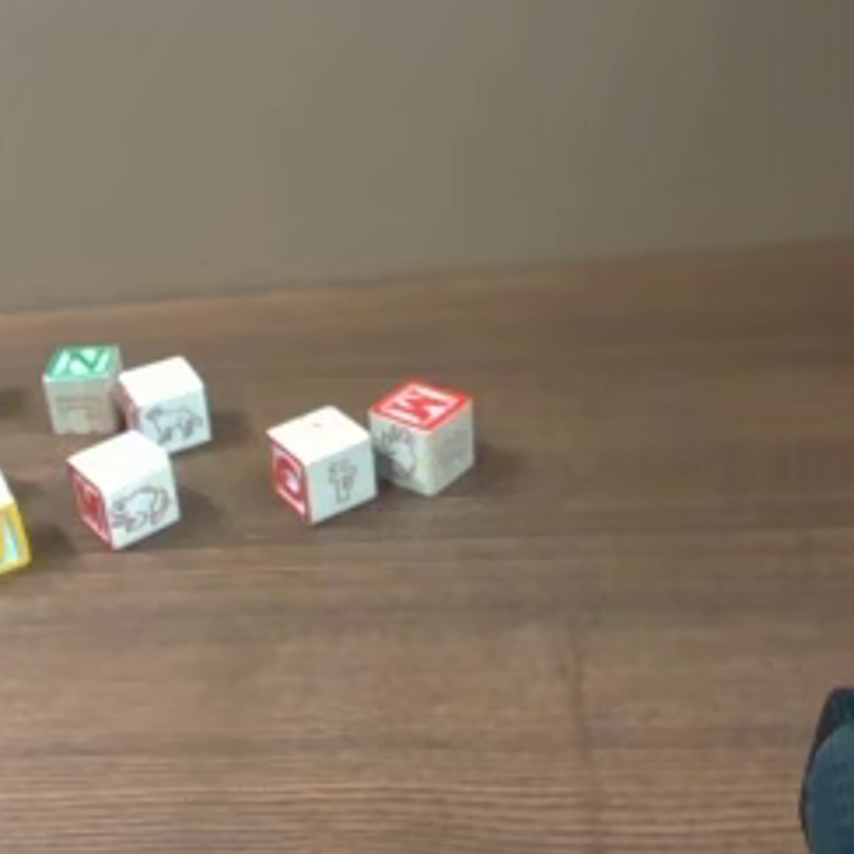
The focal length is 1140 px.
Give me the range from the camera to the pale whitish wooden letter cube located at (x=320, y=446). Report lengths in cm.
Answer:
43 centimetres
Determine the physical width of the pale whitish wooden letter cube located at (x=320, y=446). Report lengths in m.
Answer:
0.04 metres
